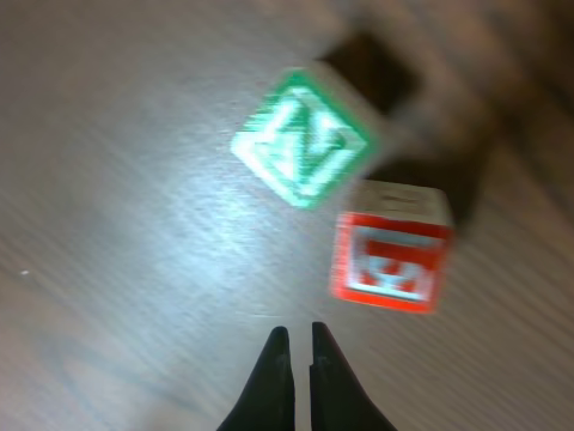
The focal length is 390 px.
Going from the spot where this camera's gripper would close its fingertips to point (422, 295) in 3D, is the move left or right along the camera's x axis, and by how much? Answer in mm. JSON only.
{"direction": "right", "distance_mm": 39}

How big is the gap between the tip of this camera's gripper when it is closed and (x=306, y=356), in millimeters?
86

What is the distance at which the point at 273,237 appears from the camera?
0.509 feet

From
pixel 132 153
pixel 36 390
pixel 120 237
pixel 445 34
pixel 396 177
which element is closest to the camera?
pixel 445 34

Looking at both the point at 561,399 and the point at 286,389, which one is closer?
the point at 286,389

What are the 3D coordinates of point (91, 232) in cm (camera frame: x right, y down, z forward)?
(-9.1, 0.8, 18.1)

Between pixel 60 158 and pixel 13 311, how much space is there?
11.2cm

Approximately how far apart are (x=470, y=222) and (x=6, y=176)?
201mm

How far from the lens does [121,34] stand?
0.452 feet

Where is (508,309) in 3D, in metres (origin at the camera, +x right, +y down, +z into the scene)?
(0.081, 0.034, 0.140)

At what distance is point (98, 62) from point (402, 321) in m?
0.154

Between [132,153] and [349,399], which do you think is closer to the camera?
[349,399]

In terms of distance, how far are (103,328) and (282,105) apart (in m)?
0.167

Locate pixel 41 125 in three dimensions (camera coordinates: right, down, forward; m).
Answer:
(-0.104, -0.038, 0.164)

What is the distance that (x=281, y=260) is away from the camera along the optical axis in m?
0.158

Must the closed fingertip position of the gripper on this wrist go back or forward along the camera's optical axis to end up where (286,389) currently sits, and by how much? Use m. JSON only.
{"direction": "back", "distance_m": 0.030}

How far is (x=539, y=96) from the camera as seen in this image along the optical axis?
0.111 metres

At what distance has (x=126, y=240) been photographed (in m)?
0.177

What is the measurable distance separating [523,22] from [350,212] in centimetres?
7.1

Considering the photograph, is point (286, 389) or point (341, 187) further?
point (341, 187)

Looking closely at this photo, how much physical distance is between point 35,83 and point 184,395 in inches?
6.57

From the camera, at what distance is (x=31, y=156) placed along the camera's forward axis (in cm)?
17.2

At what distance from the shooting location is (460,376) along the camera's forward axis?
0.158m

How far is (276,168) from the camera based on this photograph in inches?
4.32

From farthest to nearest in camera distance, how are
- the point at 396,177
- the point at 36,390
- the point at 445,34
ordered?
the point at 36,390 > the point at 396,177 > the point at 445,34

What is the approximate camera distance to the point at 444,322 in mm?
149

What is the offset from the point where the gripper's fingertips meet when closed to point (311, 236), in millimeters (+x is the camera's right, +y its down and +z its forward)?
(9, -26, 55)
